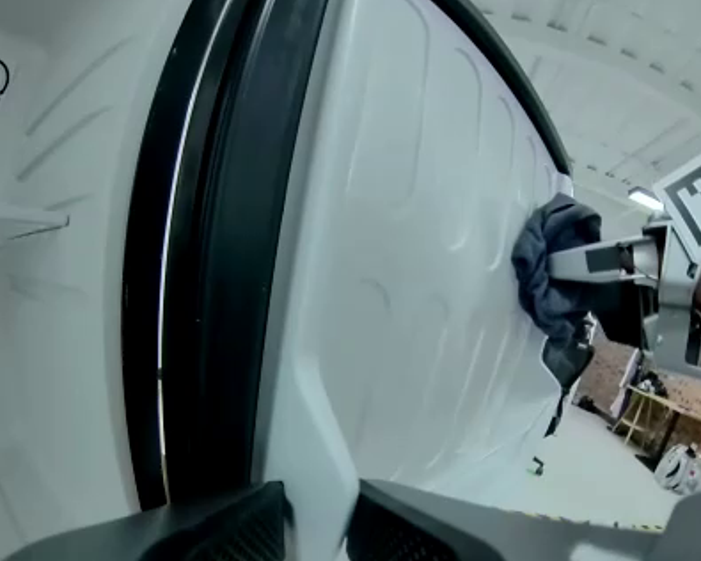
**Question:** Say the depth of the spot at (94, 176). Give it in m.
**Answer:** 0.083

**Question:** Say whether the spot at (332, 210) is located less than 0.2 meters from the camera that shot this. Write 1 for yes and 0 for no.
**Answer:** 1

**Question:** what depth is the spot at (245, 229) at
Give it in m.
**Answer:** 0.085

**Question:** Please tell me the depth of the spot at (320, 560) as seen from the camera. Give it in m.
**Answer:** 0.068

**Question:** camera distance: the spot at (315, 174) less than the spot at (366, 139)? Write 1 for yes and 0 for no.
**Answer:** 1

